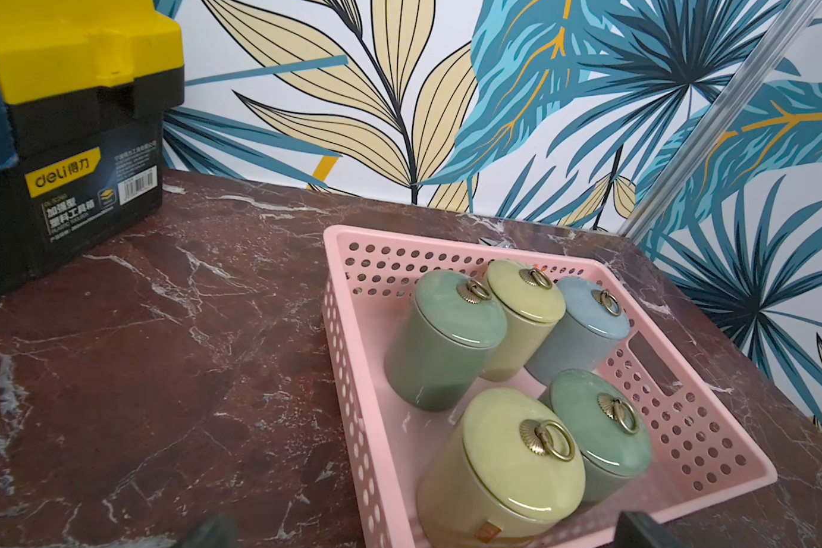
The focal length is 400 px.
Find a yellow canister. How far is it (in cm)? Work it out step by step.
Location: (526, 291)
Edges: (521, 367), (527, 265)
Apparent size = √((527 − 521)² + (367 − 265)²) = 102 px
True size ≈ 9.1 cm
Depth = focal length × true size / apparent size = 400 × 9.1 / 102 = 35.7 cm
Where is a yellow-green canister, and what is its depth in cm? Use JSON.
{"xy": [502, 481], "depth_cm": 21.6}
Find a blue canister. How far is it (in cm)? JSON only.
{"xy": [593, 328], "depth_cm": 37.0}
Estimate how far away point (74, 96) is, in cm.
24.3
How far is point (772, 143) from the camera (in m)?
0.68
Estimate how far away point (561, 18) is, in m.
0.53
